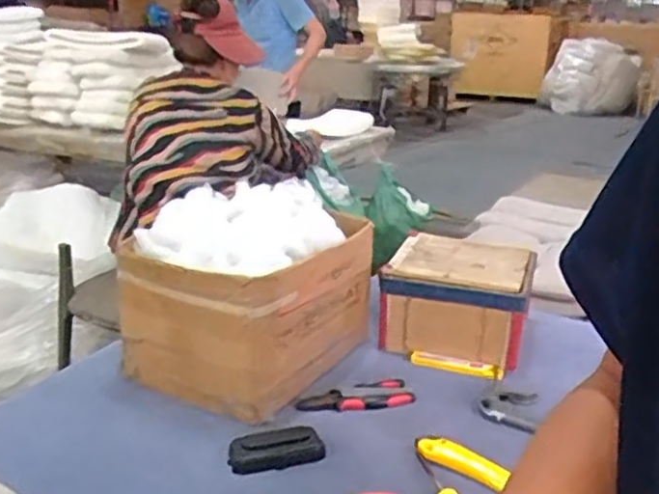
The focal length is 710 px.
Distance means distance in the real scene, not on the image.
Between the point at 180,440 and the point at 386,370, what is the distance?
32.0 cm

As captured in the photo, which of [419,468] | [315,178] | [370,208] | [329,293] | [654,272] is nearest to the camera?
[654,272]

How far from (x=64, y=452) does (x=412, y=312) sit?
511 mm

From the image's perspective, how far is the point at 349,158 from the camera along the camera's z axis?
283.9cm

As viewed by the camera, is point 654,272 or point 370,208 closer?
point 654,272

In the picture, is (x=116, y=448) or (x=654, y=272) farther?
(x=116, y=448)

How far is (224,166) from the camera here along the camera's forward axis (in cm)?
204.1

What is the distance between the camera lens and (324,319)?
97.2 cm

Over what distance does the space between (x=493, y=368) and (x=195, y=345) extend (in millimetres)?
434

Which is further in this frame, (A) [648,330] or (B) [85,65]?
(B) [85,65]

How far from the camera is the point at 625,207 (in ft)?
1.157

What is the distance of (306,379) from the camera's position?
977 mm

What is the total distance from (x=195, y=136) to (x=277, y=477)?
54.64 inches

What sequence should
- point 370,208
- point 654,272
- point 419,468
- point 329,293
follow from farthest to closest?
point 370,208 → point 329,293 → point 419,468 → point 654,272

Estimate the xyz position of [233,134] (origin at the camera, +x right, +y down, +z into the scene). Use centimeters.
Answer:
(-27.5, -32.0, 204.1)

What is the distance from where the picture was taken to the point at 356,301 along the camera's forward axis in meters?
1.049

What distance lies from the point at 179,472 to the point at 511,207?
74.97 inches

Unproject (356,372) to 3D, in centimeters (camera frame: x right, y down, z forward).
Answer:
(3.9, 18.1, 102.8)

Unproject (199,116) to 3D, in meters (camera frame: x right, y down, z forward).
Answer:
(-0.365, -0.367, 2.010)

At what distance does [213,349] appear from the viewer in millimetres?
884

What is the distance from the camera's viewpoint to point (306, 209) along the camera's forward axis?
99.2 centimetres

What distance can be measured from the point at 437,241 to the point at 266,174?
3.397ft

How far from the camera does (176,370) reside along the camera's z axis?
3.072 feet
